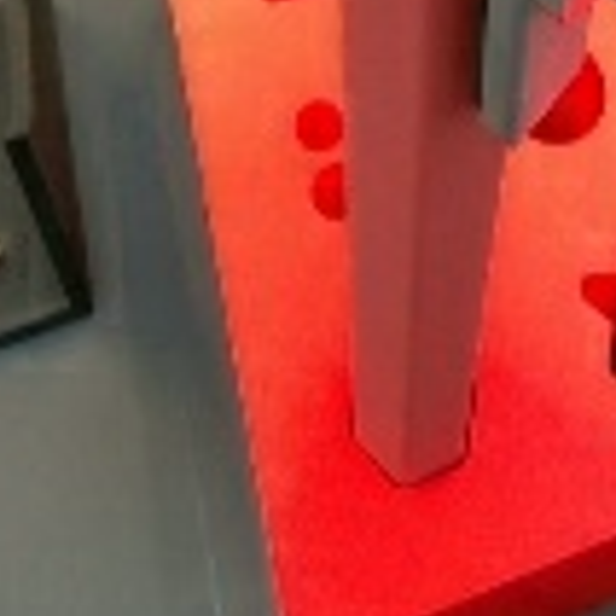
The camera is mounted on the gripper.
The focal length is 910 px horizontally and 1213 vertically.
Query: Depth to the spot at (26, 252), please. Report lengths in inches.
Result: 12.8
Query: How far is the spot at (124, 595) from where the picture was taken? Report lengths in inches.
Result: 11.1
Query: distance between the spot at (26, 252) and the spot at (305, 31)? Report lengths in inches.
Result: 4.5
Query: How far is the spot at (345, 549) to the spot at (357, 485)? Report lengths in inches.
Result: 0.5
